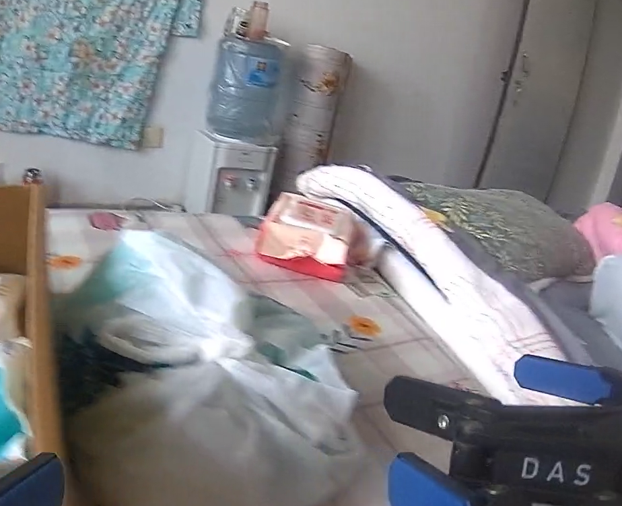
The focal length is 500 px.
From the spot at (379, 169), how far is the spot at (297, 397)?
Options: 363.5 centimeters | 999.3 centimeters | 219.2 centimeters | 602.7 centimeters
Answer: 219.2 centimeters
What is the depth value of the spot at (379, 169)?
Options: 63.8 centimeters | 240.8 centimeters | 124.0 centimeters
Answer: 240.8 centimeters
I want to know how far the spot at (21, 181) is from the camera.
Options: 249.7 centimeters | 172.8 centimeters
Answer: 172.8 centimeters
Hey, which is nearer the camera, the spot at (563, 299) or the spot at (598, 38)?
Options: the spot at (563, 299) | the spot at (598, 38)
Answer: the spot at (563, 299)
